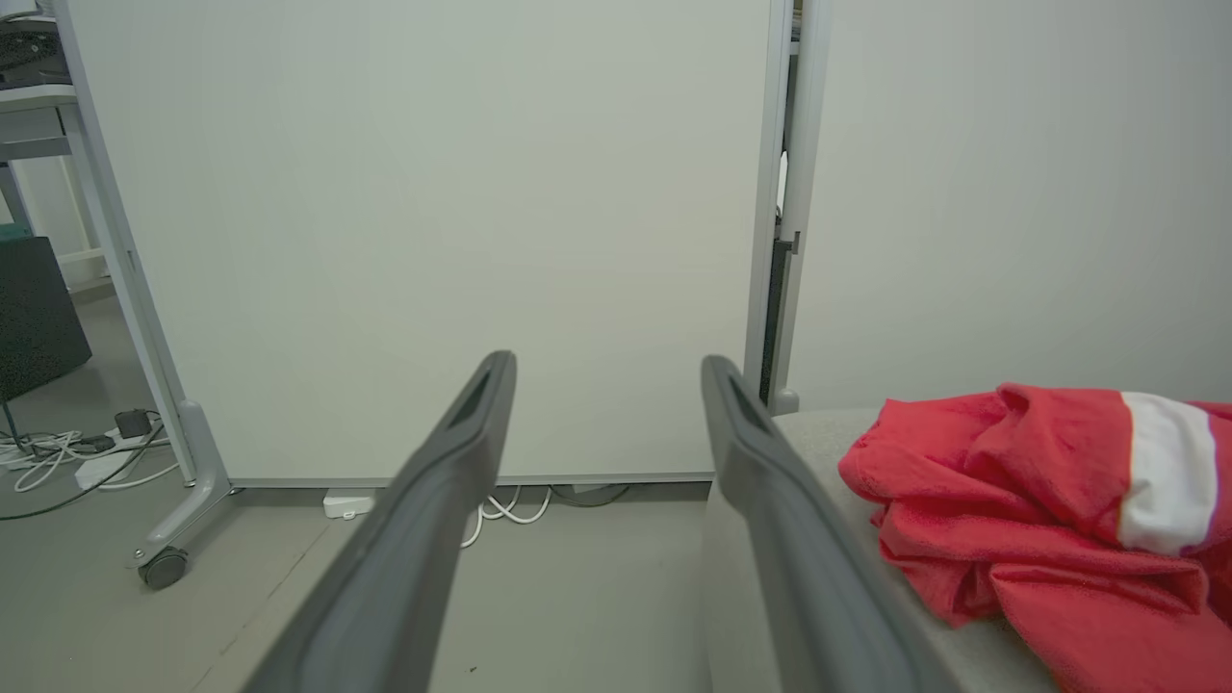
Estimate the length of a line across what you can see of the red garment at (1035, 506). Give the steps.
Physical span ≈ 13.5 cm
Edge pixels: (1035, 388), (1035, 652)
Span in pixels = 652 - 388 = 264 px
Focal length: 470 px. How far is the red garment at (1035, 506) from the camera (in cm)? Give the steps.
Distance from the camera = focal length × physical span / span in pixels = 470 × 13.5 / 264 = 24.0 cm
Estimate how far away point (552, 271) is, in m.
0.714
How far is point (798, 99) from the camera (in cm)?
62.4
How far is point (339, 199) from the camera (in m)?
0.680
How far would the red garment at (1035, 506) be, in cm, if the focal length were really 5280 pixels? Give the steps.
Distance from the camera = focal length × physical span / span in pixels = 5280 × 13.5 / 264 = 270.0 cm
